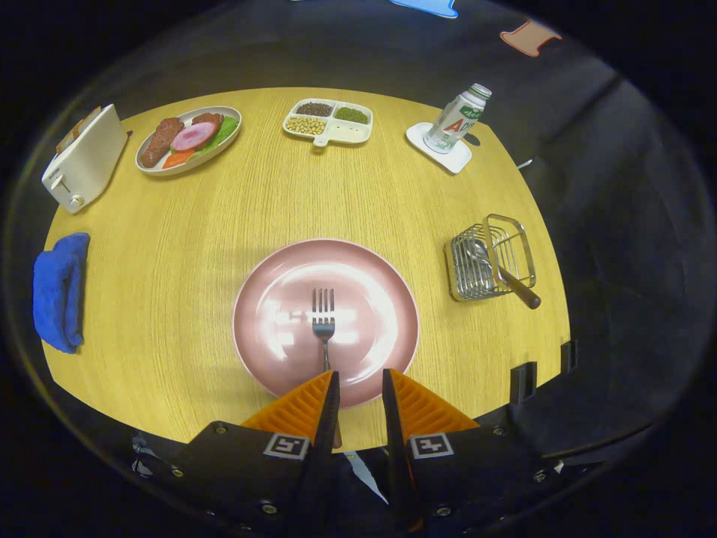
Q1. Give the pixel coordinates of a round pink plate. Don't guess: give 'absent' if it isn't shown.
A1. (278, 299)

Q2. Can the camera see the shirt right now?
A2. no

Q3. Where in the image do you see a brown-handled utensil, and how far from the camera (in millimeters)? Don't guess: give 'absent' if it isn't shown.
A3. (517, 288), 204 mm

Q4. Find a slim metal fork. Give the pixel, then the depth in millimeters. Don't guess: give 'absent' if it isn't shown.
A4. (323, 323), 257 mm

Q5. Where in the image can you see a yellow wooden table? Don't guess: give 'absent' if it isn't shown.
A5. (196, 246)

